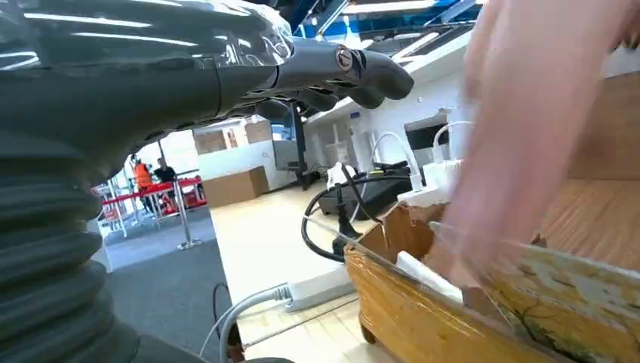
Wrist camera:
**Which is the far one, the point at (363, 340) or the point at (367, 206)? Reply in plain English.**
Between the point at (363, 340) and the point at (367, 206), the one lying at greater depth is the point at (367, 206).

